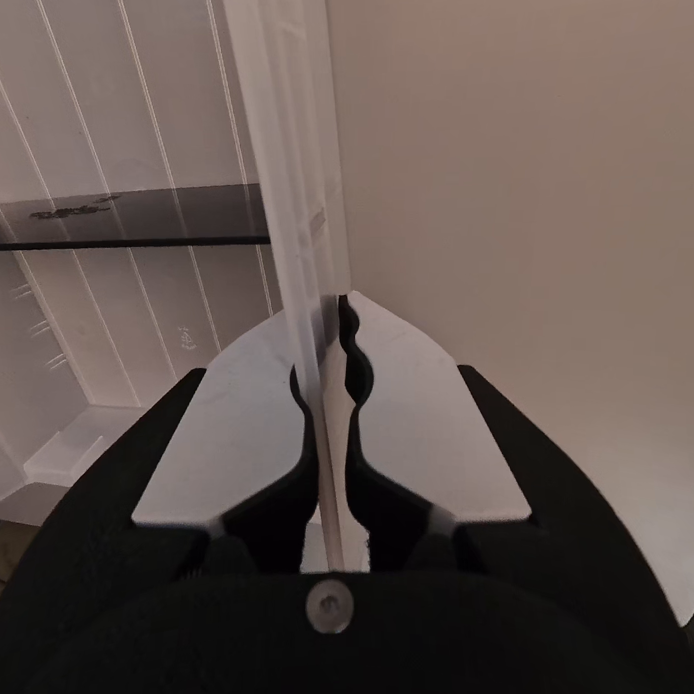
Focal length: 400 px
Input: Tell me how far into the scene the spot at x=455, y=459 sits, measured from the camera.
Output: 76 mm
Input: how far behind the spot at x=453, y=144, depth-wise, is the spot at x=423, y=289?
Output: 33 mm
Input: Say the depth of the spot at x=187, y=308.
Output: 201 mm
